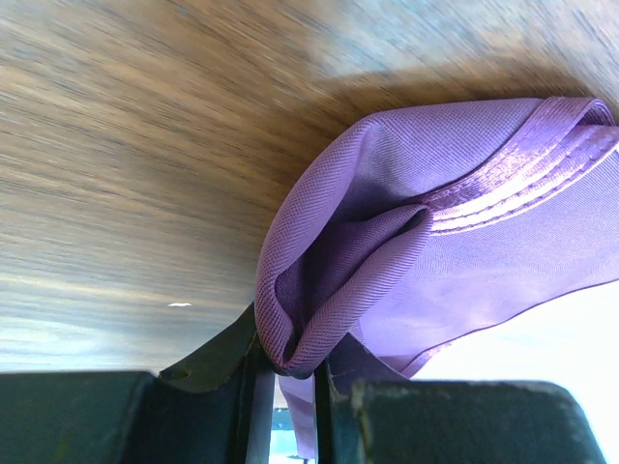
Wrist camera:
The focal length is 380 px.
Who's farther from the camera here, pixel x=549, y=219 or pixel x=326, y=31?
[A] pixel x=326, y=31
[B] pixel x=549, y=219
[B] pixel x=549, y=219
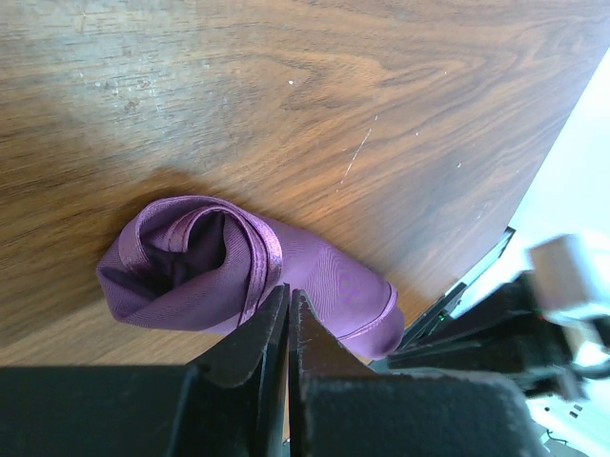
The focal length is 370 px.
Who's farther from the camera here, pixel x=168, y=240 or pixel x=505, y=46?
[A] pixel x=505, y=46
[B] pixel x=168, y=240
[A] pixel x=505, y=46
